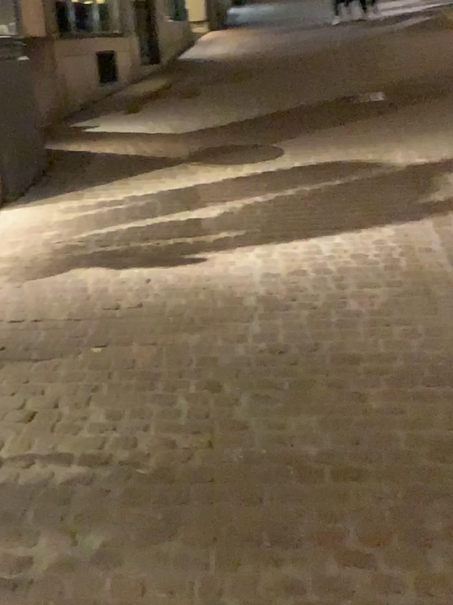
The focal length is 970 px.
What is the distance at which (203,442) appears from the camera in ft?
9.55

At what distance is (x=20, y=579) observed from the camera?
89.3 inches

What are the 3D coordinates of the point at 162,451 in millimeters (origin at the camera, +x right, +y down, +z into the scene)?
(-190, 446, 2871)

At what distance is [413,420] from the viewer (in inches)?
117

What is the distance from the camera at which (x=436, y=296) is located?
405 cm

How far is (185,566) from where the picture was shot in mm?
2289

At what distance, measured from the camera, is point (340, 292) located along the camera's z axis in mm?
4210

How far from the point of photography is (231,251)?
4.94m

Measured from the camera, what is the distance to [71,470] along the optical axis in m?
2.79

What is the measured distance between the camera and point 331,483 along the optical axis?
2.63m
